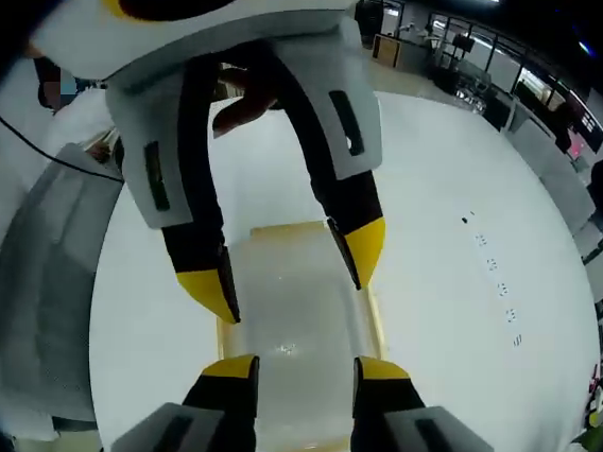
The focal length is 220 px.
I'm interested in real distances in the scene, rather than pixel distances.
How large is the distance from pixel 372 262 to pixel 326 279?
0.14m

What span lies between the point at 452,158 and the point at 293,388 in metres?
0.51

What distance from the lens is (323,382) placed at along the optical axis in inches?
6.86

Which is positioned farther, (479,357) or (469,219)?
(469,219)

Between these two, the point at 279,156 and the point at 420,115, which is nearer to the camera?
the point at 279,156

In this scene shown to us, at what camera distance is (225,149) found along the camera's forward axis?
378 mm

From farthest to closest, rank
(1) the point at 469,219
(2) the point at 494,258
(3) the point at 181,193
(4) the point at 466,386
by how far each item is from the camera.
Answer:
(1) the point at 469,219 → (2) the point at 494,258 → (4) the point at 466,386 → (3) the point at 181,193

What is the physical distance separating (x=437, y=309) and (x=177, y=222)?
267 mm

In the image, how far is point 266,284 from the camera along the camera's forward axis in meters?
0.23

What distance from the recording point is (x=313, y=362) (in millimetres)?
186

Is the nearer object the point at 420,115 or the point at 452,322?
the point at 452,322

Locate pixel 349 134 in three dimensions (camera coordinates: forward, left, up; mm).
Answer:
(79, -18, 35)

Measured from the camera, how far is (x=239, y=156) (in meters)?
0.36

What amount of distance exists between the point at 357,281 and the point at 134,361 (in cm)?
26.3

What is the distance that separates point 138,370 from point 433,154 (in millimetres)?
601

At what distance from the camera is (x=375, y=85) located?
2523 millimetres

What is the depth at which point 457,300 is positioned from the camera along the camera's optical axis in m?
0.22

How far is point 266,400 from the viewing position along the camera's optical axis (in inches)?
6.39

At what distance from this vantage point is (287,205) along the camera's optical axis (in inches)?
11.63

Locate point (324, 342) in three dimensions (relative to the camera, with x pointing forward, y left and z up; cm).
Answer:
(19.8, -2.3, -11.4)

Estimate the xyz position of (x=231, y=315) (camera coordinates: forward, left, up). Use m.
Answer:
(0.112, 0.039, -0.049)

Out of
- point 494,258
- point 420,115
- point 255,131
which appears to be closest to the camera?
point 494,258

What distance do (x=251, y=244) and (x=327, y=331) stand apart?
0.13 m
